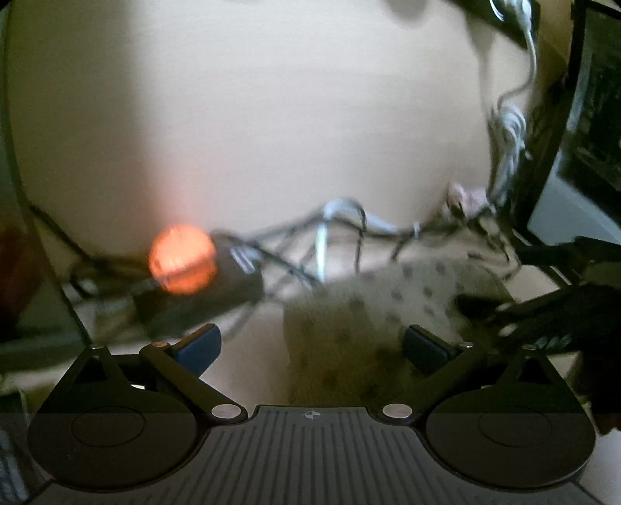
Give the depth of pixel (288,140) relative to the camera. I need it in centimeters. -> 23.5
Distance of pixel (146,139) from the lens (centimeters)? -> 18.4
the depth at pixel (329,27) (centimeters)? -> 18.1
Given pixel (181,376) and pixel (253,230), return the one farther from the camera. -> pixel (253,230)
What's the camera depth reading for pixel (320,86) (centimeters)? -> 21.4
Quick one: depth of pixel (91,397) (centimeters)? -> 5.2
